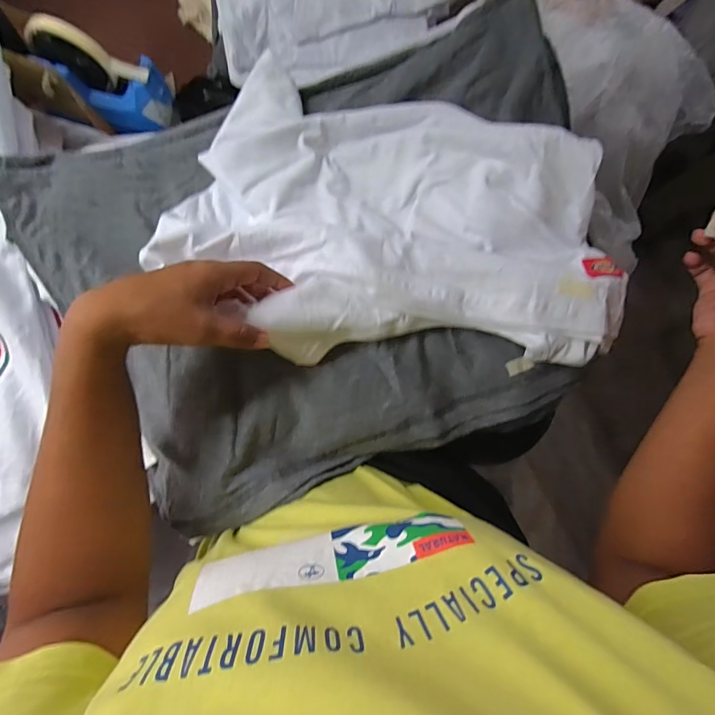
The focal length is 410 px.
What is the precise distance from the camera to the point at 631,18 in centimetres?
64.3

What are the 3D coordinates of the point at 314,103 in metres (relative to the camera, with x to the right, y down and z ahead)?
(-0.043, -0.253, 0.410)

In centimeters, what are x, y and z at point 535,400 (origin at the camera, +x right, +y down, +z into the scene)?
(17.1, 4.1, 39.5)

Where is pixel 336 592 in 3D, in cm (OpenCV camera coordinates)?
(-1.0, 12.0, 20.9)

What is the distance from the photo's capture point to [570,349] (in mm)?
373

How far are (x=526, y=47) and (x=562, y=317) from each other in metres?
0.263

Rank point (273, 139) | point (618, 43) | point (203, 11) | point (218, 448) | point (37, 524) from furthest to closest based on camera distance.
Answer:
point (618, 43) → point (203, 11) → point (273, 139) → point (218, 448) → point (37, 524)

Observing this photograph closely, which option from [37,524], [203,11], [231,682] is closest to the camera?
[231,682]

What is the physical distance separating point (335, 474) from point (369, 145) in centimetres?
31.3

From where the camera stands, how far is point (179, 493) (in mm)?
361

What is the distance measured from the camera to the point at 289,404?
36.8 centimetres

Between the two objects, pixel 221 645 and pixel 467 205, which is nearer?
pixel 221 645

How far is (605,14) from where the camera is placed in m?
0.635

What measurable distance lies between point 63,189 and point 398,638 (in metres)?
0.437

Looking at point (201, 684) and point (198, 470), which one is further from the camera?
point (198, 470)

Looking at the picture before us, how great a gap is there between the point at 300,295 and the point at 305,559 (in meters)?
0.198

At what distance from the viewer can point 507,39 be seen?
398 millimetres

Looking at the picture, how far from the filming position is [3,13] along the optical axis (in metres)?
0.429

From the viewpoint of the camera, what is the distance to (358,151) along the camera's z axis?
0.398 metres

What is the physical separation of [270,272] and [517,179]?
0.239 metres

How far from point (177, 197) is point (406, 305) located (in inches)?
9.61

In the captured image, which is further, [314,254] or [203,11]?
[203,11]

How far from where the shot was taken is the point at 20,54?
43.9cm
